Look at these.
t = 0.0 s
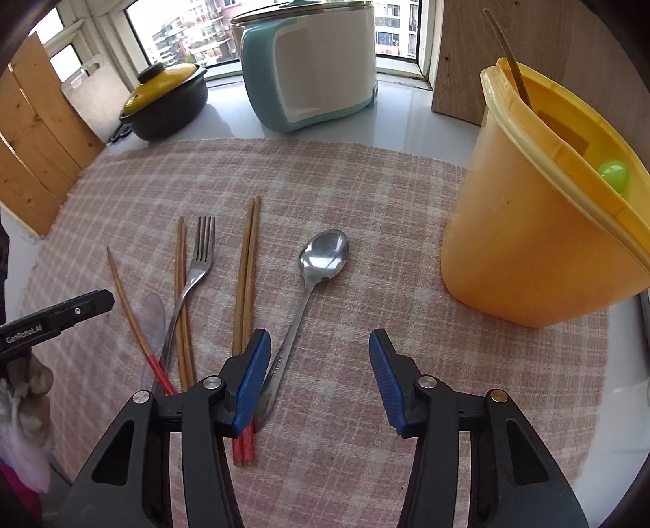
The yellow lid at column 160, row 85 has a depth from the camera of 23.7 centimeters.
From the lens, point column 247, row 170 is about 23.9 centimeters away.
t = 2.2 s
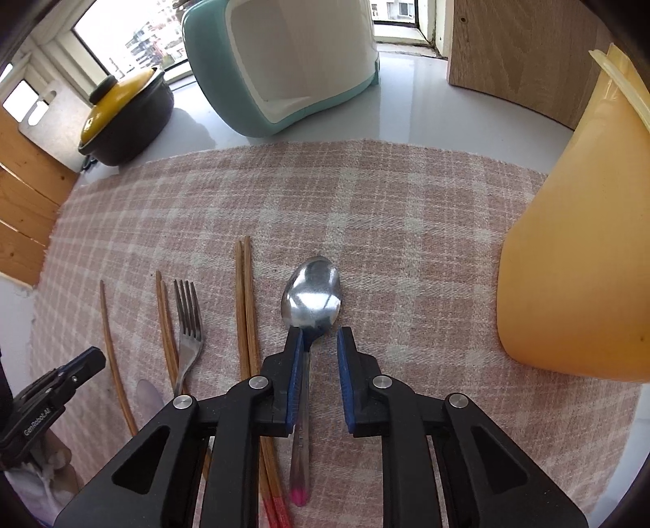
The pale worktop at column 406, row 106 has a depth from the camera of 18.3 centimeters.
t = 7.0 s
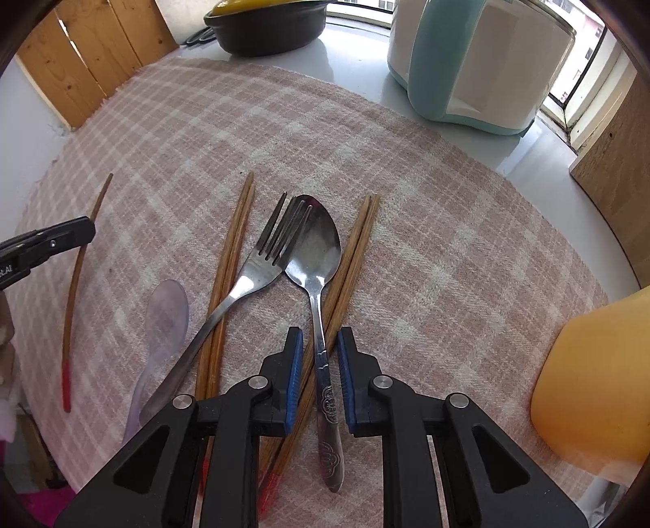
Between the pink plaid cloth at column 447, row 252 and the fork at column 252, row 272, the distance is 11.6 centimeters.
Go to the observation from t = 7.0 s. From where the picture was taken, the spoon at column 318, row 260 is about 13.7 centimeters away.
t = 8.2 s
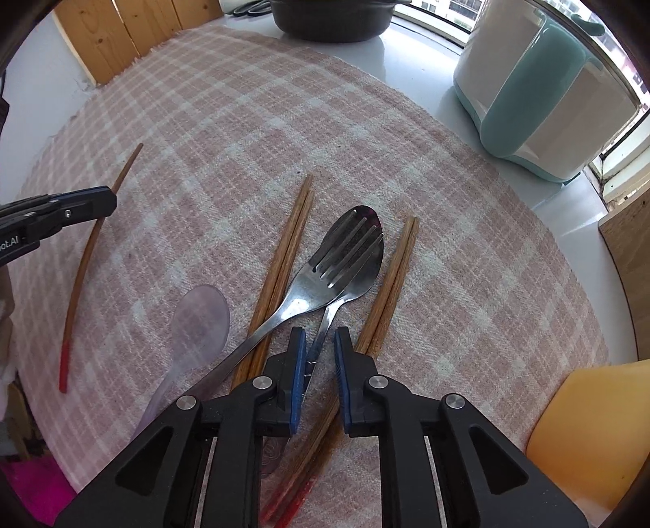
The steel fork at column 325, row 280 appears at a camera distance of 13.1 centimeters.
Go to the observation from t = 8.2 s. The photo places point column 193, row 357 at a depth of 12.3 centimeters.
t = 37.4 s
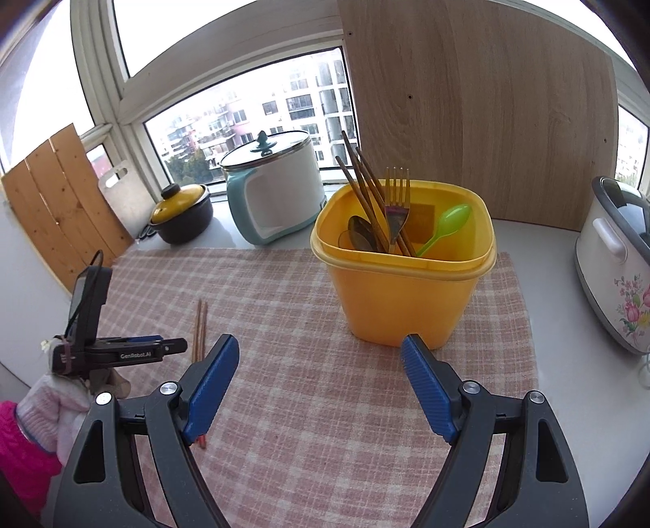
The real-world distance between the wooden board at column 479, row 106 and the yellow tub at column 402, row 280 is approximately 34.2 centimeters.
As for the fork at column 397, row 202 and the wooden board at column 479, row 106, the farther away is the wooden board.
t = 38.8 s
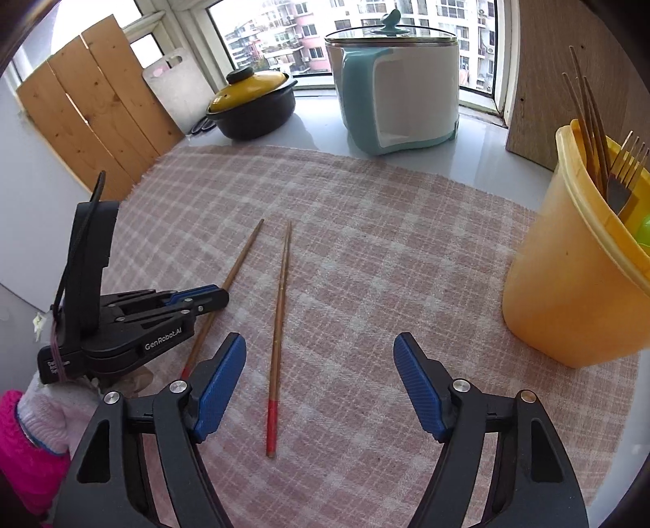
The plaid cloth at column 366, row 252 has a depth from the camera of 22.1 centimeters.
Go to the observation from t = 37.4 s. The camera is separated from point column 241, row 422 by 22.3 centimeters.
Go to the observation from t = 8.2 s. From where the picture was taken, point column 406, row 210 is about 14.3 centimeters away.
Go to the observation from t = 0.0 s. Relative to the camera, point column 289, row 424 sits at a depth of 14.3 centimeters.
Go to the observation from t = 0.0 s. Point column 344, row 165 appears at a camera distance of 22.6 centimeters.
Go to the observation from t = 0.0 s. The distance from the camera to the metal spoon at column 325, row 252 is 18.7 centimeters.
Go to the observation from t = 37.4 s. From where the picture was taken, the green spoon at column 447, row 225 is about 20.9 centimeters away.
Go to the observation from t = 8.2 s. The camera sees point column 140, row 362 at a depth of 12.1 centimeters.
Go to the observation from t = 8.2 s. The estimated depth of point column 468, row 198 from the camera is 14.6 centimeters.
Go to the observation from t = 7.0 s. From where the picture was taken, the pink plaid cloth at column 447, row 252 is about 13.7 centimeters away.
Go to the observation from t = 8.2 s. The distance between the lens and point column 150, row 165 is 15.6 centimeters.
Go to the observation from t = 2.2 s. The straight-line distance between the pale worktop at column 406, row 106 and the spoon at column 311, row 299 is 19.2 centimeters.
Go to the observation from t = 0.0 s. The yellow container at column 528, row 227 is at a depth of 7.0 centimeters.
